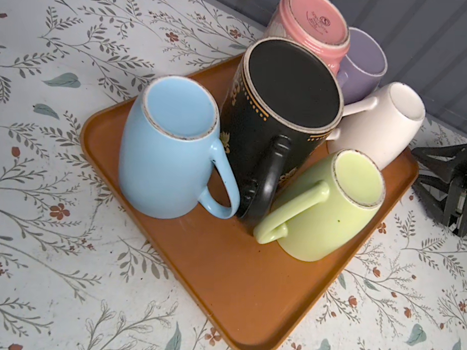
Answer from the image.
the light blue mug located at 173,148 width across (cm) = 8.1
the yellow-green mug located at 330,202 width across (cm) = 7.1
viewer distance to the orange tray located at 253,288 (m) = 0.331
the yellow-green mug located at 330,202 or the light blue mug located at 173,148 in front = light blue mug
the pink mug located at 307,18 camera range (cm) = 35.0
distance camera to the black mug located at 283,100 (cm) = 29.0
